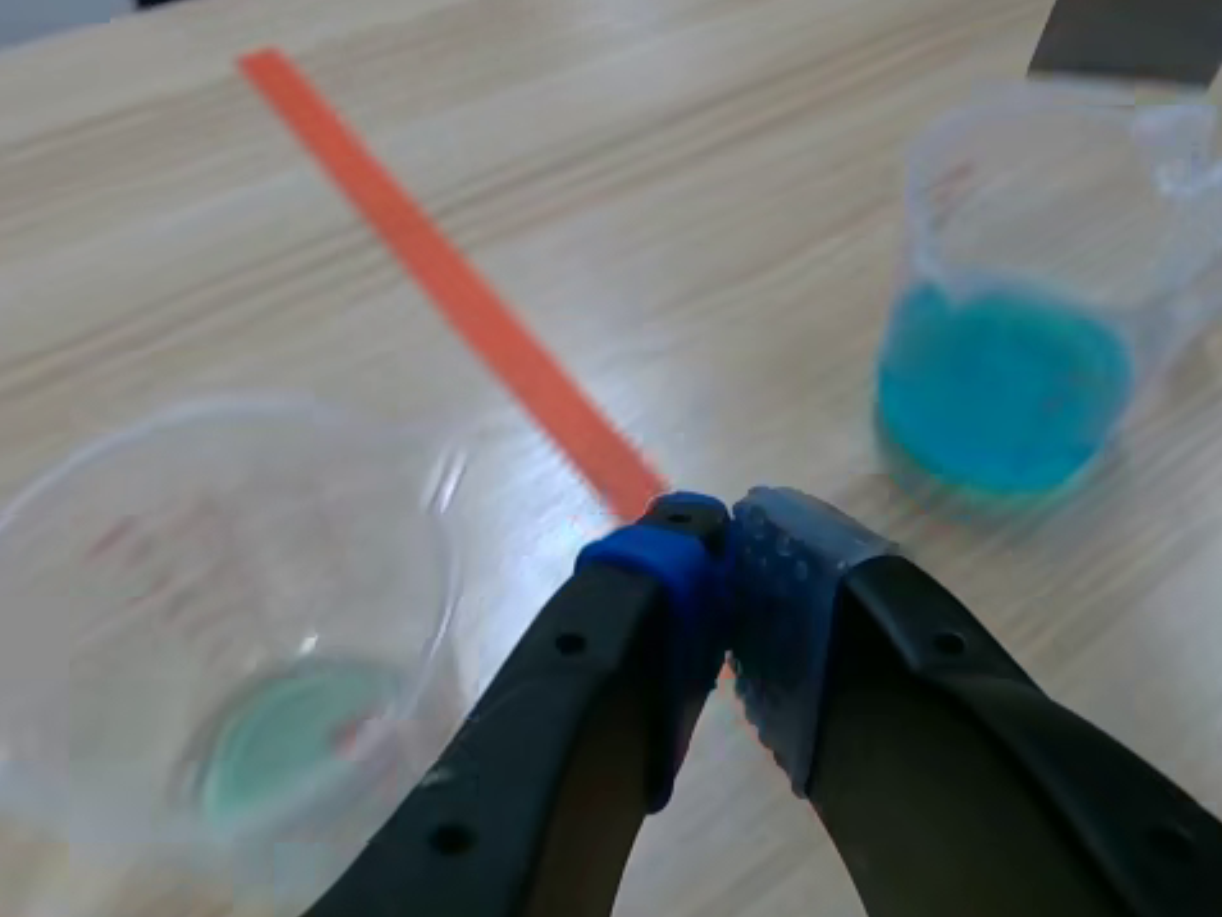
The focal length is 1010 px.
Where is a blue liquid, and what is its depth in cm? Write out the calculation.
Pixel: (1005, 385)
Opposite edges: (879, 361), (1118, 421)
Apparent size = √((1118 − 879)² + (421 − 361)²) = 246 px
True size ≈ 7.1 cm
Depth = focal length × true size ÷ apparent size = 1010 × 7.1 ÷ 246 = 29.2 cm
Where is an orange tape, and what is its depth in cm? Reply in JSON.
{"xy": [605, 459], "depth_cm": 31.5}
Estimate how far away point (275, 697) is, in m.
0.260
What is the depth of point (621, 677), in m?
0.085
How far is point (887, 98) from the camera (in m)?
0.444
